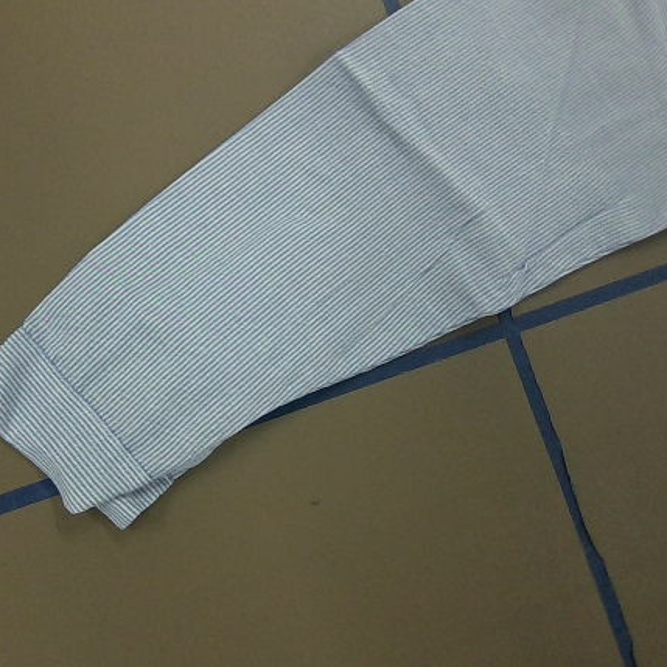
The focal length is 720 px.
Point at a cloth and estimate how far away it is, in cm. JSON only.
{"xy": [526, 122], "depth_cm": 44.7}
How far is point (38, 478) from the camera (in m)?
0.378
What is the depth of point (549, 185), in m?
0.444
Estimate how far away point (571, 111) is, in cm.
45.3
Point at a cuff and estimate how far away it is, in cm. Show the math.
Position in the image: (19, 391)
Endpoints: (28, 458), (89, 404)
Size in the image = √((89 − 28)² + (458 − 404)²) = 81 px
Actual size ≈ 4.1 cm
Depth = focal length × actual size / size in the image = 720 × 4.1 / 81 = 36.4 cm
